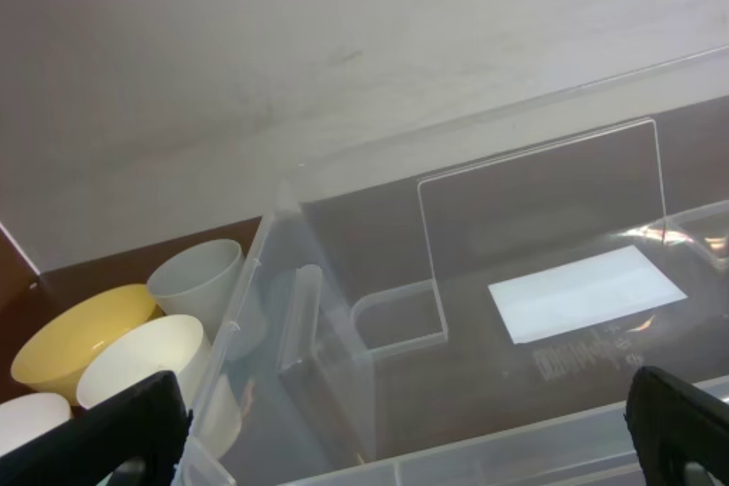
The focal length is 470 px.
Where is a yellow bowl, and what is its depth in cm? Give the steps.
Position in the image: (53, 359)
Opposite edges: (36, 389), (134, 285)
Size in pixels = √((134 - 36)² + (389 - 285)²) = 143 px
Actual size ≈ 11.5 cm
Distance = focal length × actual size / size in pixels = 470 × 11.5 / 143 = 37.8 cm
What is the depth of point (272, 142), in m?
0.59
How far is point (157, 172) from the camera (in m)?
0.60
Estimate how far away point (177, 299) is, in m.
0.34
